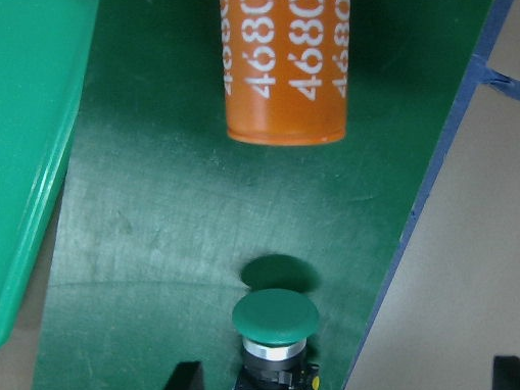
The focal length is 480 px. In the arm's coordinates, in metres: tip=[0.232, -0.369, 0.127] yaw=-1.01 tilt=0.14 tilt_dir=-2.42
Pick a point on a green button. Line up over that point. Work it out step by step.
Green button: at (274, 315)
Going straight down, the gripper lands at: (331, 287)
Offset right in the picture ≈ -0.027 m
Offset up in the picture ≈ -0.007 m
Picture right, in the arm's axes = (cos(yaw), sin(yaw)) = (cos(-1.01), sin(-1.01)) = (0.532, -0.847)
Picture up, in the arm's axes = (-sin(yaw), cos(yaw)) = (0.847, 0.532)
Move = offset right · picture right + offset up · picture up = -0.027 · (0.532, -0.847) + (-0.007) · (0.847, 0.532) = (-0.020, 0.019) m
Target = tip + move = (0.232, -0.369) + (-0.020, 0.019) = (0.212, -0.350) m
Length of the move = √((-0.020)² + 0.019²) = 0.028 m
Lined up before moving (within 0.02 m)? 0.028 ≥ 0.02, so no
